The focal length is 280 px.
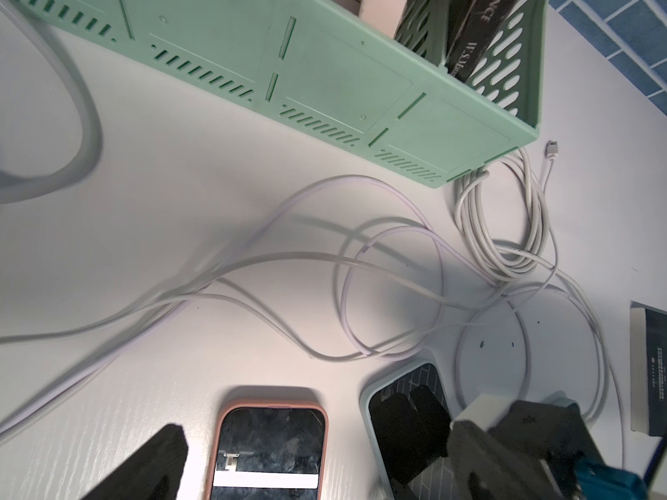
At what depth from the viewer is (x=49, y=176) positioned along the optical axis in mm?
147

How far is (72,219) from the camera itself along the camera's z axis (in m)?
0.150

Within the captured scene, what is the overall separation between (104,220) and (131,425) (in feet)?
0.365

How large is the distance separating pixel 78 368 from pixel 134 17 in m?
0.177

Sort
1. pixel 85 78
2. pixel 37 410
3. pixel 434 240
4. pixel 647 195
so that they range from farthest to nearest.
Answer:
pixel 647 195, pixel 434 240, pixel 85 78, pixel 37 410

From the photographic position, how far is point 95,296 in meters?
0.149

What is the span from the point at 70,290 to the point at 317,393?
16.1 cm

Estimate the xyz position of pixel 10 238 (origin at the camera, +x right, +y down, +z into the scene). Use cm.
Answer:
(-16.9, -0.6, 13.7)

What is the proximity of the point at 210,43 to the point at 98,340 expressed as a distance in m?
0.166

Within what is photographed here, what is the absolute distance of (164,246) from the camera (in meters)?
0.167

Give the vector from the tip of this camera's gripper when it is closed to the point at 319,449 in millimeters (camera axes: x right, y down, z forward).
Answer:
(-4, 71, 91)

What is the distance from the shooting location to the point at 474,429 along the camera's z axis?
0.083 m

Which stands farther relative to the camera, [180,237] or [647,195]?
[647,195]

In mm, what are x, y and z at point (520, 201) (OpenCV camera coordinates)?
(205, -49, 323)

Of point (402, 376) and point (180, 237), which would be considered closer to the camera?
point (180, 237)

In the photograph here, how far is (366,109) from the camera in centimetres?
18.5

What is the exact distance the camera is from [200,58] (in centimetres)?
16.5

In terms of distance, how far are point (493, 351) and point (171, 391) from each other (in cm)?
28.0

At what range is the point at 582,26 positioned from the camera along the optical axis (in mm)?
441

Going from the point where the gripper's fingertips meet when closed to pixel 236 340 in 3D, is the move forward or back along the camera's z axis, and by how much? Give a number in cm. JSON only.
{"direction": "forward", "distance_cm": 8.6}

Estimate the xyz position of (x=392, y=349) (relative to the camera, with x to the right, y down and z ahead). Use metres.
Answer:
(0.048, 0.077, 0.228)

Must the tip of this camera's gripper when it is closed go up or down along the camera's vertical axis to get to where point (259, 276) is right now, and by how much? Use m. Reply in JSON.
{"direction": "up", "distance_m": 0.038}

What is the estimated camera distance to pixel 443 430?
0.747 ft

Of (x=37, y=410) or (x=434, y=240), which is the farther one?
(x=434, y=240)

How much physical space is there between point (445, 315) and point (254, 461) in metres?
0.189

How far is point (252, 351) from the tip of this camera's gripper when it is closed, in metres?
0.102

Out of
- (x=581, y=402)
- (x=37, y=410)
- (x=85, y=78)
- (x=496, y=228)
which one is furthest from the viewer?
(x=581, y=402)
